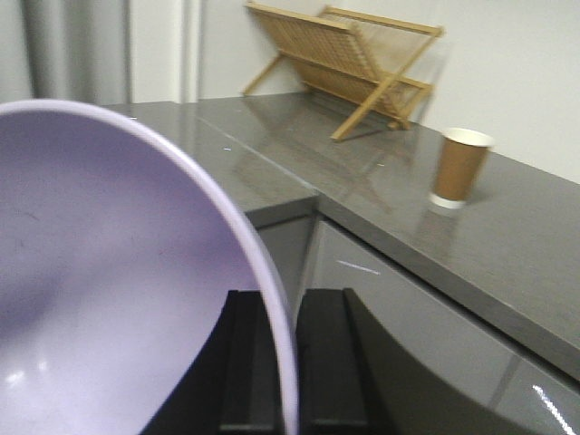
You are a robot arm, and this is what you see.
Operator: What is the depth value of point (x=53, y=222)? Roughly is fine. Tell me briefly.
Robot: Estimated at 14cm.
Operator: How far is point (x=483, y=231) from me, looking through this camera? Roughly is fine. Tell me briefly.
Robot: About 78cm from the camera.
Operator: what depth is point (x=260, y=181) at
Roughly is fine. Tell me briefly.
Robot: That's 86cm.
